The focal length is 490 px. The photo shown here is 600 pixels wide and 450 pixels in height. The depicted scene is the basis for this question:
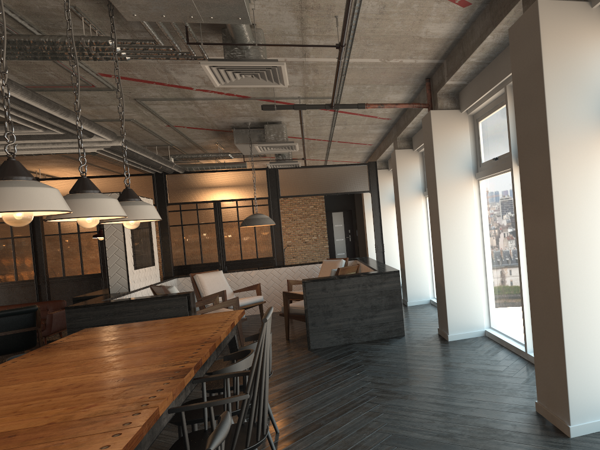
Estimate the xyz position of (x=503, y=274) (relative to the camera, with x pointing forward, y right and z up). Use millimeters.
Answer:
(4936, 2127, -537)

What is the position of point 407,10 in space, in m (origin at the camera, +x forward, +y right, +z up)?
(3.92, 0.83, 1.73)

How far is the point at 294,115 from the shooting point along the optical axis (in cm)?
749

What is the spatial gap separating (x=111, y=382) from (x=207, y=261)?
8897 mm

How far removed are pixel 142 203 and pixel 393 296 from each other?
3.29 metres

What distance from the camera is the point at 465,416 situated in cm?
326

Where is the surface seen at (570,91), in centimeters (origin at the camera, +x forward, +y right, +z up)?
(268, 159, 82)

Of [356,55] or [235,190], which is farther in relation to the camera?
[235,190]

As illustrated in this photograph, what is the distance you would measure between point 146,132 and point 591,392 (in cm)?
743

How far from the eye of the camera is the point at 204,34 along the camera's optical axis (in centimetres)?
455

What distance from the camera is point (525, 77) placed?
2927mm

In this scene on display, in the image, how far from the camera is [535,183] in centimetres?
289

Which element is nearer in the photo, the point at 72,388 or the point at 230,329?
the point at 72,388

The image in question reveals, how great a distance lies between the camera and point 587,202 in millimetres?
2662

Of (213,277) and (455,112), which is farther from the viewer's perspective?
(213,277)

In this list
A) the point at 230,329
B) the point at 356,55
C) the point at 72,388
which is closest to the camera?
the point at 72,388

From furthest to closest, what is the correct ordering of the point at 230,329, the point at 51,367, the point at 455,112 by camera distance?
the point at 455,112 > the point at 230,329 > the point at 51,367

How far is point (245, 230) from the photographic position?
11.4m

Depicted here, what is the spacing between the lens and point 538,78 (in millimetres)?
2753

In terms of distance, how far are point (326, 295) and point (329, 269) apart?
2.67 metres

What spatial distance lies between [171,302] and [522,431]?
4.26 m

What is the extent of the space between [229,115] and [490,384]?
5.25 meters

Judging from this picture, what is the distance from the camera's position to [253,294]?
9544 millimetres
